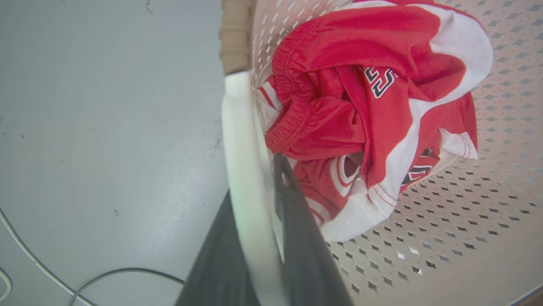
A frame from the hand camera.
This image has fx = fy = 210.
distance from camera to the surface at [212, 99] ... 15.7 in
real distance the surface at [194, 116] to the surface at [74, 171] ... 10.1 in
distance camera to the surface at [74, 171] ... 15.3 in
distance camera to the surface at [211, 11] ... 14.8 in
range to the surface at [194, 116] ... 15.8 in
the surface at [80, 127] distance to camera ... 14.9 in
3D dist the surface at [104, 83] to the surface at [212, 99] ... 7.8 in
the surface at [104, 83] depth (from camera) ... 14.6 in
